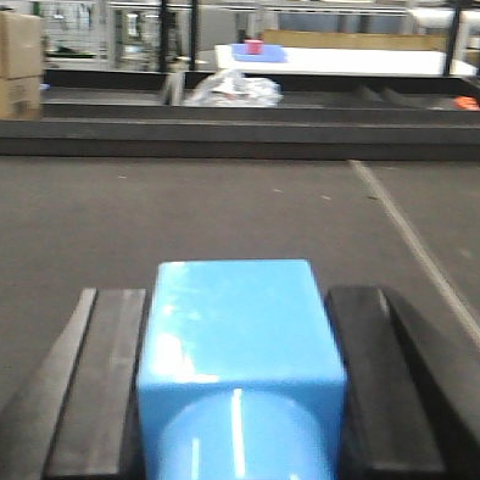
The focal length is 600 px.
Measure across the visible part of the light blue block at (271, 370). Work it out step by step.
Real size ≈ 2.9 cm
Edge pixels: (138, 370), (345, 370)
Apparent size = 345 - 138 = 207 px
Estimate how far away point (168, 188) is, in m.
1.10
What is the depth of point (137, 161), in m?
1.23
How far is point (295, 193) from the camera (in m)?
1.10
